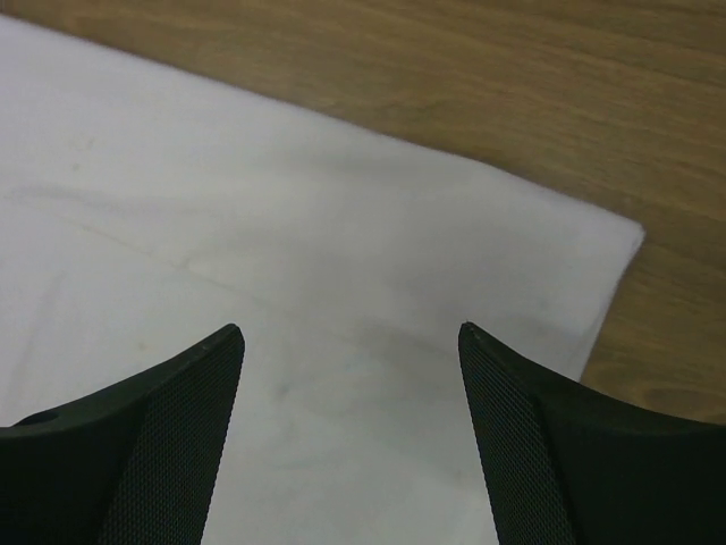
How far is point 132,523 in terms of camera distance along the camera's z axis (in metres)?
0.080

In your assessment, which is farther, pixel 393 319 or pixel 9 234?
pixel 9 234

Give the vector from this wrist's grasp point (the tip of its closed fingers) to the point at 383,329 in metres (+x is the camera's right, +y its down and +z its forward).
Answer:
(0.015, 0.007, 0.069)

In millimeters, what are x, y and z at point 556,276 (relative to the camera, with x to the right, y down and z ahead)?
(84, 1, 196)

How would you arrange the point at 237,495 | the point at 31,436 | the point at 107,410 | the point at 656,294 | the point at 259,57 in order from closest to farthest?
1. the point at 31,436
2. the point at 107,410
3. the point at 656,294
4. the point at 259,57
5. the point at 237,495

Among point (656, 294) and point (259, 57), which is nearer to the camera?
point (656, 294)

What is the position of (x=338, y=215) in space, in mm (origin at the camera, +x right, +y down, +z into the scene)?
(-13, -29, 215)

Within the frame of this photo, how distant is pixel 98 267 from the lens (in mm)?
252

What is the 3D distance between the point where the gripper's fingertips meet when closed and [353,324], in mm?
72

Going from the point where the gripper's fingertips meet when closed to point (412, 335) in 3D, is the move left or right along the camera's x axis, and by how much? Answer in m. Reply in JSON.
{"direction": "right", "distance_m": 0.028}

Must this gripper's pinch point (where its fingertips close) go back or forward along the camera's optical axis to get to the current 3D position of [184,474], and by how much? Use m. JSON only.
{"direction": "back", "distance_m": 0.046}

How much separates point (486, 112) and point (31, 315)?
0.283 meters

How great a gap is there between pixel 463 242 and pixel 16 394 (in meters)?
0.291

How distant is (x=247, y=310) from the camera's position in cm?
23.3

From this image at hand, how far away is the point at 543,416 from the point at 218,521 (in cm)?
24.4

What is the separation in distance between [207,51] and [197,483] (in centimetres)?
20.0

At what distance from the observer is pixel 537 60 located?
0.187m

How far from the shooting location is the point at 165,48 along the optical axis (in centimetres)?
22.5

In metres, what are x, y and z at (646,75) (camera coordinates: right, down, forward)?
(0.114, -0.081, 0.179)

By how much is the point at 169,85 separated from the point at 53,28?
7.9cm

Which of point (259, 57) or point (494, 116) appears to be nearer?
point (494, 116)

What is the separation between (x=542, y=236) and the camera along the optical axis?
196 millimetres

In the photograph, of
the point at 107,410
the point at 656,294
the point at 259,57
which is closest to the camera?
the point at 107,410

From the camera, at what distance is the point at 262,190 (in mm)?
222

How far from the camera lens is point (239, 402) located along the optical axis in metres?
0.242

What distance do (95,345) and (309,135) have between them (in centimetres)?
17.6

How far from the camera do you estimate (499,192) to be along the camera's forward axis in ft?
0.647
